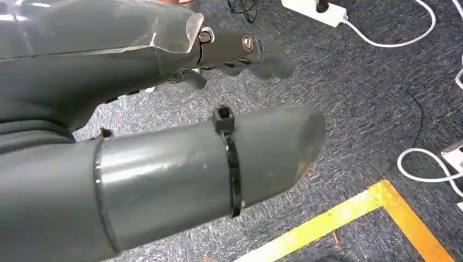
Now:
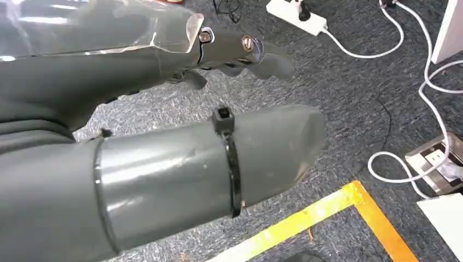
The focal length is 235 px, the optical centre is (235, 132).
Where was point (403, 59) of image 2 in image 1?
[436, 45]
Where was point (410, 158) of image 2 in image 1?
[448, 154]
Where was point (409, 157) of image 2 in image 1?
[446, 153]
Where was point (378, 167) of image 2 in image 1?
[410, 165]
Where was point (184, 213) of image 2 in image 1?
moved
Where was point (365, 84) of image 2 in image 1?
[392, 76]
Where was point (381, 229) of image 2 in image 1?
[416, 233]
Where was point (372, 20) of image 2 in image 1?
[397, 5]
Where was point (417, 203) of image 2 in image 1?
[458, 204]
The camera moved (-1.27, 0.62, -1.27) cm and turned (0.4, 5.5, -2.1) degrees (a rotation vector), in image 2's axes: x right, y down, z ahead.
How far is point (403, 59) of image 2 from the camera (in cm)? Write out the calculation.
In image 1: (436, 45)
Lens distortion: small
Without the rotation = (436, 45) rotated by (-0.4, -5.5, 2.1) degrees = (402, 60)
Parallax in x = 402 - 403 = -1 px, too small to triangulate
Estimated depth: about 63.3 cm
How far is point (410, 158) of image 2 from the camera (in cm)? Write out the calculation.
In image 1: (448, 154)
Lens distortion: small
Without the rotation = (448, 154) rotated by (-0.4, -5.5, 2.1) degrees = (409, 161)
Parallax in y = 161 - 158 = 3 px, too small to triangulate
Estimated depth: about 54.6 cm
